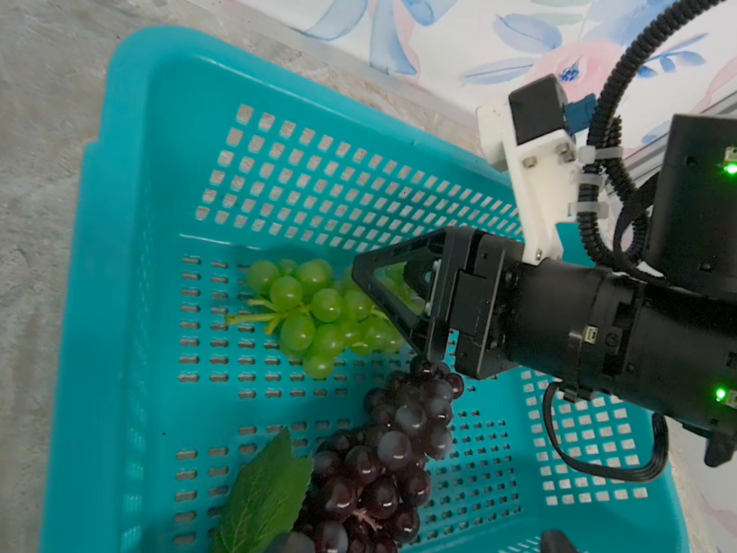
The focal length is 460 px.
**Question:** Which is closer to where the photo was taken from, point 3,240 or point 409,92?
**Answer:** point 3,240

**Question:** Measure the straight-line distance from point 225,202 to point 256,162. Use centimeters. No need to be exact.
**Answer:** 3 centimetres

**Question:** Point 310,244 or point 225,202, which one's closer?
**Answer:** point 225,202

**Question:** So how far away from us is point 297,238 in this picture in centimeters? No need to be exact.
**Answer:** 30 centimetres

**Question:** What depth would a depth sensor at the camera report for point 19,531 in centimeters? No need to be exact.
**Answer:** 20 centimetres

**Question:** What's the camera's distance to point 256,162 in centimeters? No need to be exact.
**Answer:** 25 centimetres

